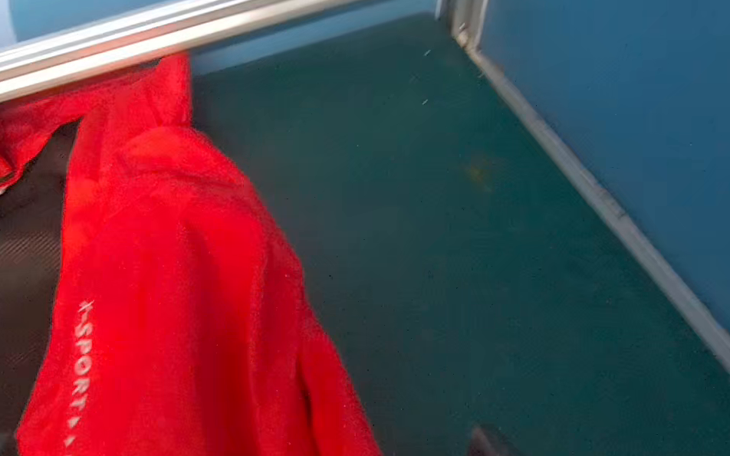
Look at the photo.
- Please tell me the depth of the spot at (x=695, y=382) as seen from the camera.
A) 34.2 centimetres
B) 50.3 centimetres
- A
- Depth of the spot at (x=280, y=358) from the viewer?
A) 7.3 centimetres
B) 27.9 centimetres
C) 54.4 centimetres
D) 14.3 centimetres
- B
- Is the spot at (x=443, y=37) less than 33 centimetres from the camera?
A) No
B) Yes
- A
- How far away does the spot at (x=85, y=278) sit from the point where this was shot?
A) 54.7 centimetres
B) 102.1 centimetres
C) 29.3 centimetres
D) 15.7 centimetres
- C
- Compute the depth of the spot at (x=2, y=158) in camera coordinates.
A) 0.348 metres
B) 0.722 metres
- A
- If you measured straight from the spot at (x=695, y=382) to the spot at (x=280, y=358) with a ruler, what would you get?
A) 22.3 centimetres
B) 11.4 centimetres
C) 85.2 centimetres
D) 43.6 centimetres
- A
